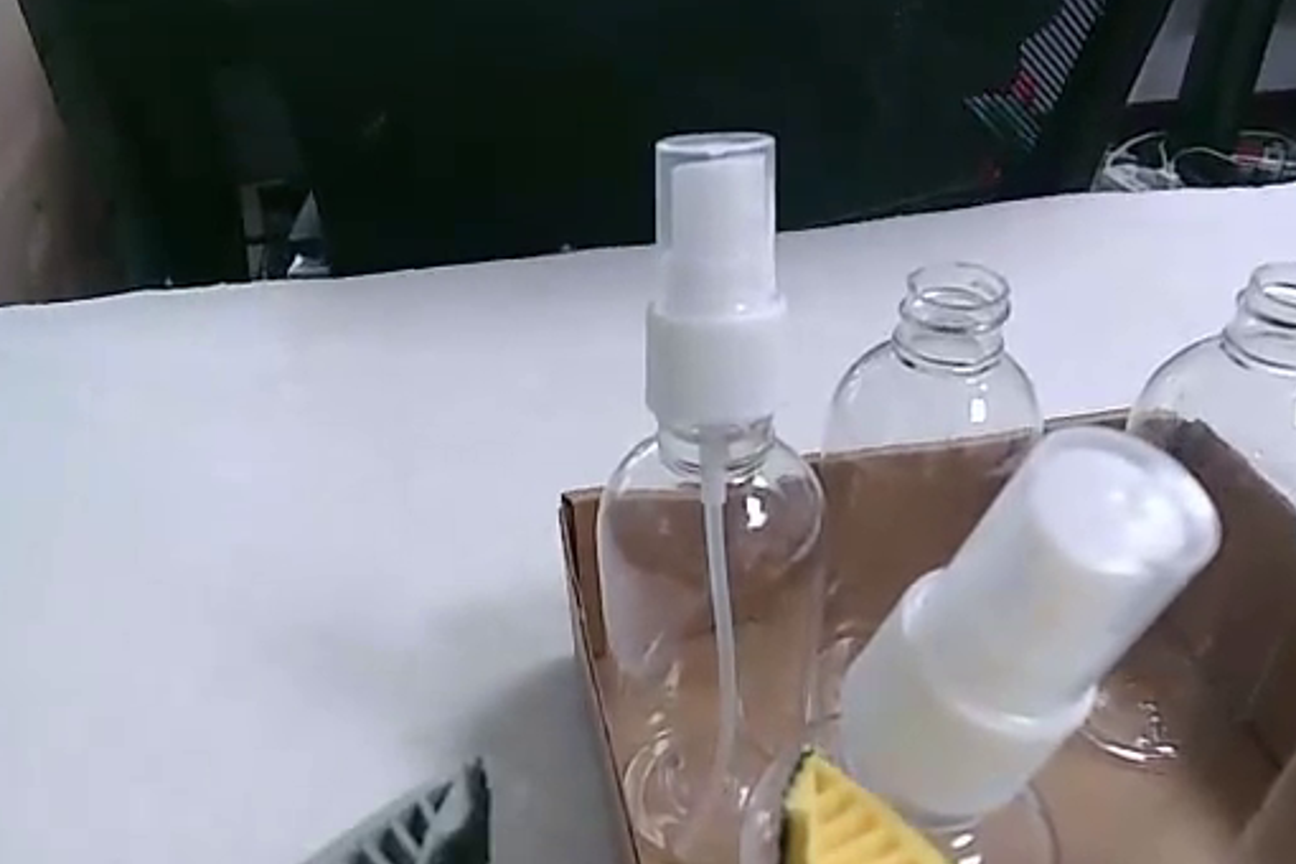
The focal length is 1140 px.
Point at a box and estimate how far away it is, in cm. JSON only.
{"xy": [1144, 834], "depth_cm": 25.7}
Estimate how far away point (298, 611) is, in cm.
33.2
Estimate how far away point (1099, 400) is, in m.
0.389
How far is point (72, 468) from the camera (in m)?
0.391
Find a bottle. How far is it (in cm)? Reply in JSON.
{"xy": [710, 506], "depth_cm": 20.1}
